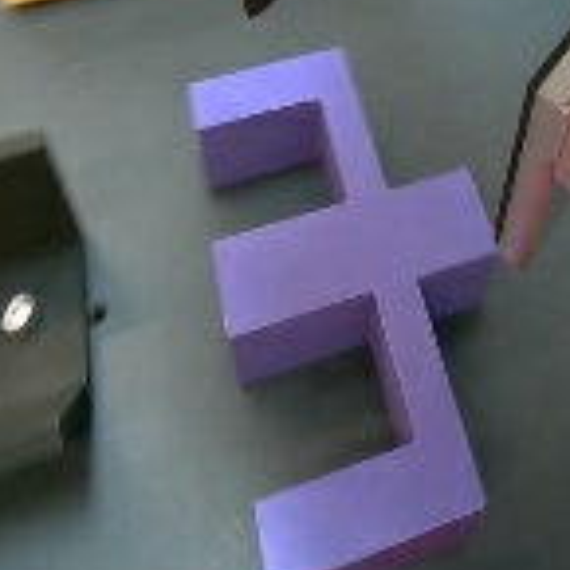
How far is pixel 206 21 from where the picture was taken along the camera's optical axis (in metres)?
0.319

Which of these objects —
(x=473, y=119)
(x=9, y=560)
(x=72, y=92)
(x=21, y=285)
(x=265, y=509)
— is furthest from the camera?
(x=72, y=92)

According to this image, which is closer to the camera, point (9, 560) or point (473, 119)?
point (9, 560)

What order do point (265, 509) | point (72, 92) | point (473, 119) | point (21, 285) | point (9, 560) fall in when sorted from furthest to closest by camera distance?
1. point (72, 92)
2. point (473, 119)
3. point (21, 285)
4. point (9, 560)
5. point (265, 509)

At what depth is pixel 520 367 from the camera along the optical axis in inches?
9.13

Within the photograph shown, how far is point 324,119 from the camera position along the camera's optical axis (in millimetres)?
253

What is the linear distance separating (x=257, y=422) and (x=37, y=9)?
213mm

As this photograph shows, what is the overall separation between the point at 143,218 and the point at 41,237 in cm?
4.0

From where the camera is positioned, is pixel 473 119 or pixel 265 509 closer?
pixel 265 509

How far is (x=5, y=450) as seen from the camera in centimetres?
19.3

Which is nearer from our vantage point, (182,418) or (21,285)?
(182,418)

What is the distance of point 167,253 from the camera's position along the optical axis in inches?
10.37

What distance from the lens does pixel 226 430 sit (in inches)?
9.11

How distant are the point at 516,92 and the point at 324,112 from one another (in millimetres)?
106

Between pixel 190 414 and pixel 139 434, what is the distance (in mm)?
19

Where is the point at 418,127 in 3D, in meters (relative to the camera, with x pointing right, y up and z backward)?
(0.063, 0.056, -0.283)

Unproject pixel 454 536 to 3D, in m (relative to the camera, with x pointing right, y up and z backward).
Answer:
(0.055, -0.061, -0.200)

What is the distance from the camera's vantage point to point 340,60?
261mm

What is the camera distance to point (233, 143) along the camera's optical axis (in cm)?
25.9

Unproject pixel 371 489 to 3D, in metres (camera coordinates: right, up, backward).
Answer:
(0.027, -0.046, -0.189)

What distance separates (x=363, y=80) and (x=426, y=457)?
6.19 inches

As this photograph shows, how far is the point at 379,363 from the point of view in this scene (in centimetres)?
22.9

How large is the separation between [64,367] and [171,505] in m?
0.056
